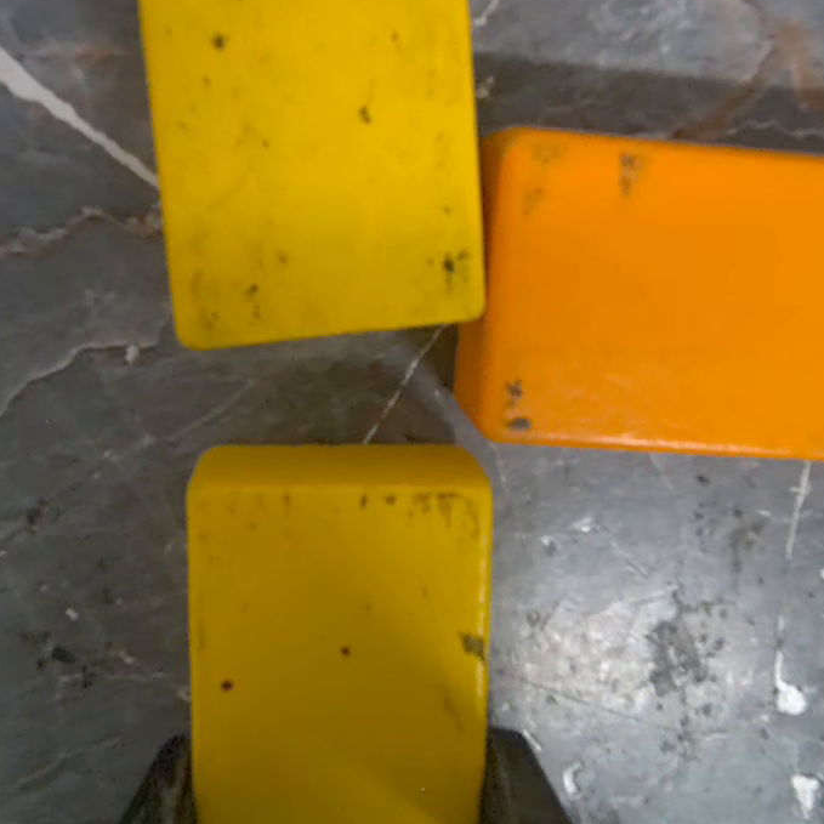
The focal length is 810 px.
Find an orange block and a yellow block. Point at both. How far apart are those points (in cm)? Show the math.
Orange block: at (739, 301), depth ≈ 7.8 cm
Yellow block: at (342, 539), depth ≈ 7.3 cm
Gap across the image ≈ 4.3 cm
Depth gap = 7.8 − 7.3 = 0.5 cm
Straight-line distance = √(gap across the image² + depth gap²) = √(4.3² + 0.5²) = 4.3 cm
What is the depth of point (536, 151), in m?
0.07
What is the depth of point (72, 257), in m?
0.09
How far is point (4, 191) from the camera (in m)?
0.09
